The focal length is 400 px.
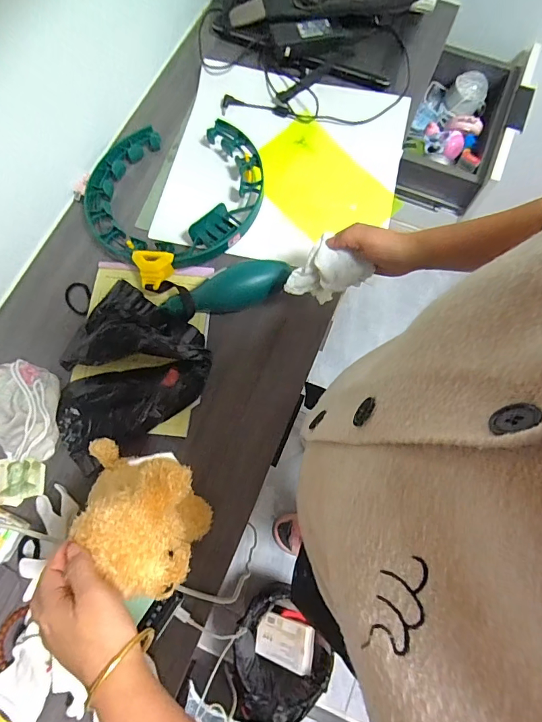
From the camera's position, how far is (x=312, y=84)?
0.820 metres

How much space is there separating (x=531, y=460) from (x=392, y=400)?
8.1cm

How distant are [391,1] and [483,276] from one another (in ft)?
2.858

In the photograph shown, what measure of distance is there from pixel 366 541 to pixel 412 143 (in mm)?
958

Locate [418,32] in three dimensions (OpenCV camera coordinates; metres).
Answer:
(0.327, -0.729, 0.897)

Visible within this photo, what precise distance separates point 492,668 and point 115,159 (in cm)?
86.4

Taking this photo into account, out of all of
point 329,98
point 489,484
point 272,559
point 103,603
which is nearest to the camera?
point 489,484

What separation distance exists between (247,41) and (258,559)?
1.386 m

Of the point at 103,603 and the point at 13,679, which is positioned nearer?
the point at 103,603

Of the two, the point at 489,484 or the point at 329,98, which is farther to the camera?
the point at 329,98

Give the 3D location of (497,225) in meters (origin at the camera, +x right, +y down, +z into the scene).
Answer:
(0.250, -0.150, 0.447)

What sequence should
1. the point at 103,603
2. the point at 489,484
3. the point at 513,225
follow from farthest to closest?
1. the point at 513,225
2. the point at 103,603
3. the point at 489,484

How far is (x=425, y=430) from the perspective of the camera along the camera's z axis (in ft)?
0.668

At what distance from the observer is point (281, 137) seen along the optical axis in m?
0.758

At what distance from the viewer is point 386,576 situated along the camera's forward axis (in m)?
0.195

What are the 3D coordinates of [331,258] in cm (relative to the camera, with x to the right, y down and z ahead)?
(7.8, -13.2, 52.1)

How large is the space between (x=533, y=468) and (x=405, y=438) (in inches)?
2.34

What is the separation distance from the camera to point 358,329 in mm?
1471

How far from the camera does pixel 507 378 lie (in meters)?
0.191

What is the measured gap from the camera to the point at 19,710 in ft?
1.639

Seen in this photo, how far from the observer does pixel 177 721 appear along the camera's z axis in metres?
0.281

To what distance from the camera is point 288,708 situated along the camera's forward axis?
0.957 metres

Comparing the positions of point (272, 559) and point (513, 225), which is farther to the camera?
point (272, 559)
